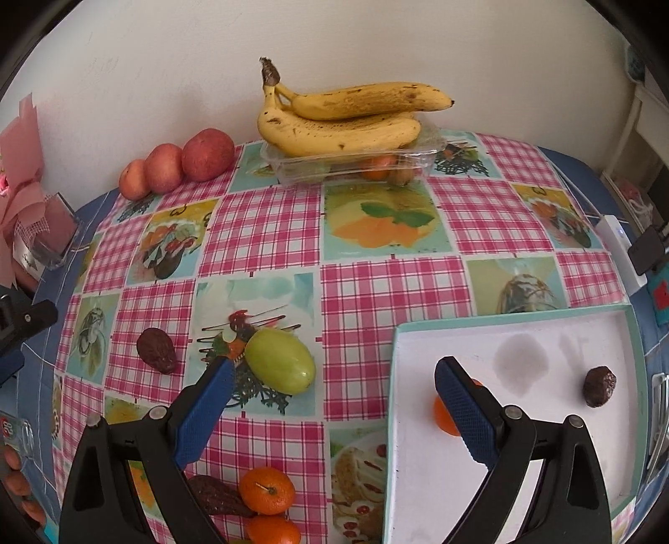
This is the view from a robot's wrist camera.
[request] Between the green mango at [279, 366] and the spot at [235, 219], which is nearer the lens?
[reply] The green mango at [279, 366].
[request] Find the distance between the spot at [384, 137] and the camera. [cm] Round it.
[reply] It's about 21 cm away.
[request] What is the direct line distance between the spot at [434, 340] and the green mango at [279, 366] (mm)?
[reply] Somewhere around 108 mm.
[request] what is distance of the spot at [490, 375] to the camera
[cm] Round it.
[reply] Approximately 16 cm.
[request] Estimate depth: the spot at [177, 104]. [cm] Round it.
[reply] It's roughly 26 cm from the lens.
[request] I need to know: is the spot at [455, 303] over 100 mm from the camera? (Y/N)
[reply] Y
